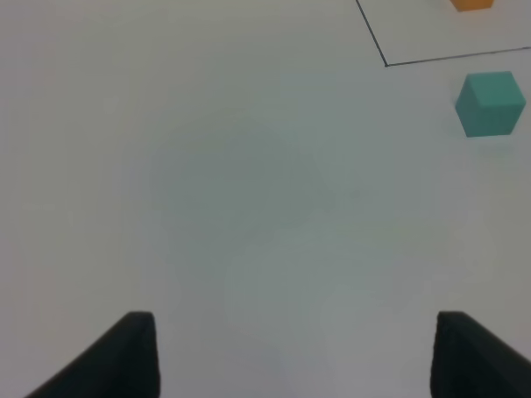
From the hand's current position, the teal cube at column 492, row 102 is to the right.
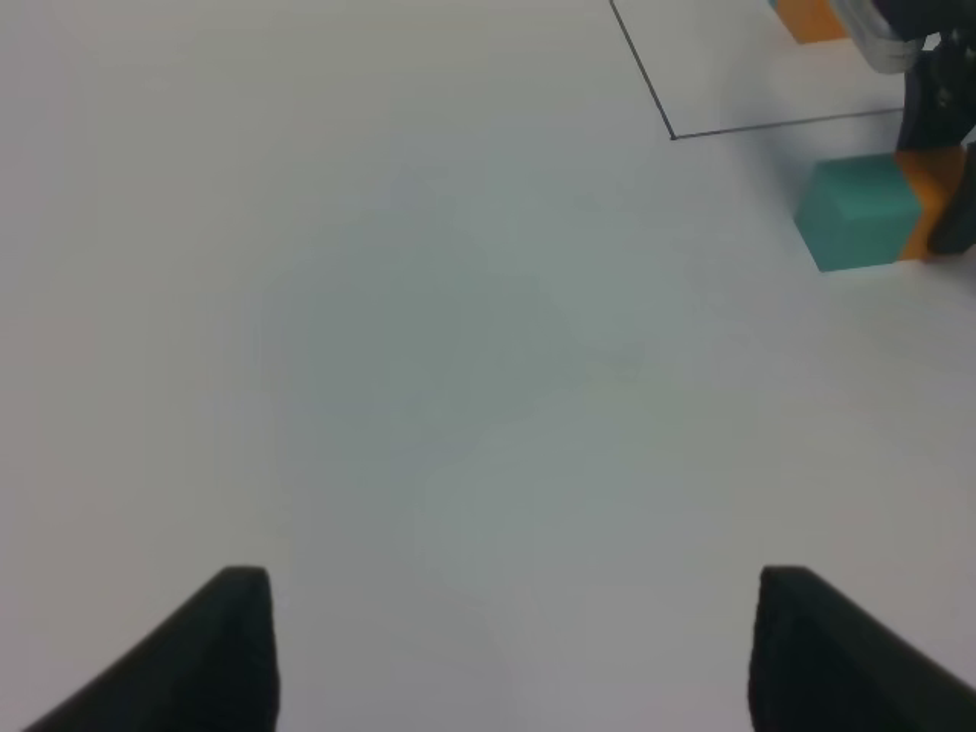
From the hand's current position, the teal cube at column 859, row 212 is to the right.
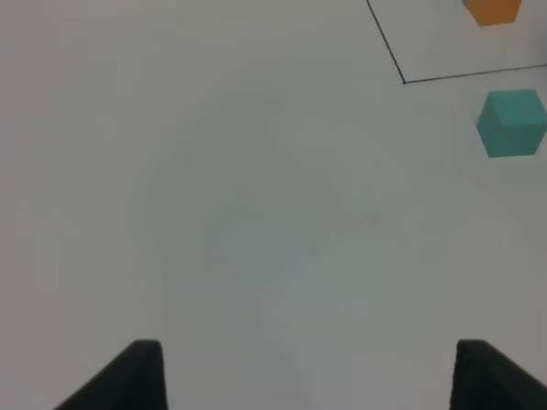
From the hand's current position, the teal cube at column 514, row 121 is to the right.
